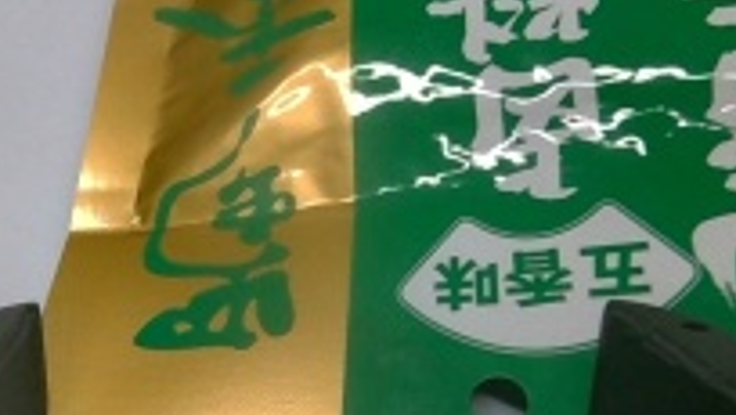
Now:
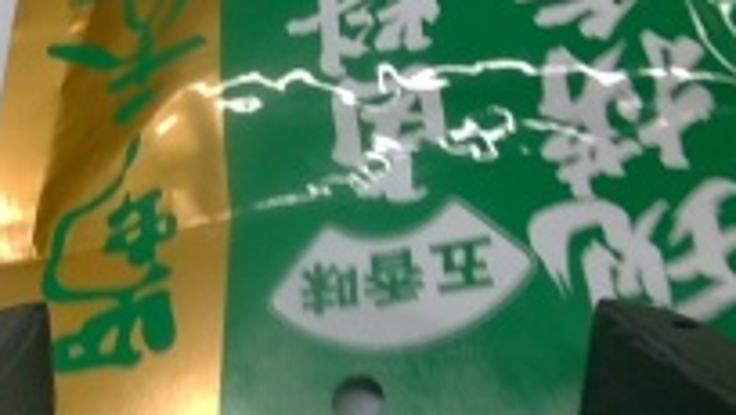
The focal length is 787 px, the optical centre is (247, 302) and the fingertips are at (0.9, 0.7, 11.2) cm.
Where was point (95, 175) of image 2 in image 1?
[207, 146]
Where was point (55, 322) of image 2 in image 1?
[162, 297]
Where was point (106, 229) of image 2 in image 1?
[217, 203]
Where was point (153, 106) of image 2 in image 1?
[273, 80]
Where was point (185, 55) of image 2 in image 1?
[311, 29]
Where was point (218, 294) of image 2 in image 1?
[341, 280]
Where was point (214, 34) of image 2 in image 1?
[345, 9]
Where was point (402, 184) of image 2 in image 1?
[548, 181]
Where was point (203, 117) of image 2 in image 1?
[330, 96]
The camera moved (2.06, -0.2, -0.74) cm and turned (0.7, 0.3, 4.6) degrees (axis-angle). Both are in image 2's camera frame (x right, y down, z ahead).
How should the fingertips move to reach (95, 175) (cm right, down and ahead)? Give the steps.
Same point in image 1: (207, 146)
Lens distortion: small
With the camera's turn undone = (207, 146) rotated by (-0.7, -0.3, -4.6) degrees = (191, 160)
Shift in x = 191 - 95 = 96 px
Pixels from centre = 191 - 247 = -56 px
Depth = (focal length * move right - pixels from centre * move ahead) / shift = (787 * 2.06 - (-56) * (-0.74)) / 96 = (1621.22 - 41.44) / 96 = 1579.78 / 96 = 16.5 cm
Right of the camera = (x - centre x) * depth / focal length = (95 - 247) * 16.5 / 787 = -3.2 cm
Down from the camera = (y - centre y) * depth / focal length = (175 - 302) * 16.5 / 787 = -2.7 cm
Offset = (right, down, depth) - fingertips = (-3.2, -2.7, 16.5) - (0.9, 0.7, 11.2) = (-4.1, -3.4, 5.3) cm
Between the fingers? no
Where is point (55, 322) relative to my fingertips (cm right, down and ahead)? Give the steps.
Same point in image 1: (162, 297)
Lens distortion: small
With the camera's turn undone = (162, 297) rotated by (-0.7, -0.3, -4.6) degrees = (158, 314)
Shift in x = 158 - 55 = 103 px
Pixels from centre = 158 - 247 = -89 px
Depth = (focal length * move right - pixels from centre * move ahead) / shift = (787 * 2.06 - (-89) * (-0.74)) / 103 = (1621.22 - 65.86) / 103 = 1555.36 / 103 = 15.1 cm
Right of the camera = (x - centre x) * depth / focal length = (55 - 247) * 15.1 / 787 = -3.7 cm
Down from the camera = (y - centre y) * depth / focal length = (322 - 302) * 15.1 / 787 = 0.4 cm
Offset = (right, down, depth) - fingertips = (-3.7, 0.4, 15.1) - (0.9, 0.7, 11.2) = (-4.6, -0.3, 3.9) cm
Between the fingers? no
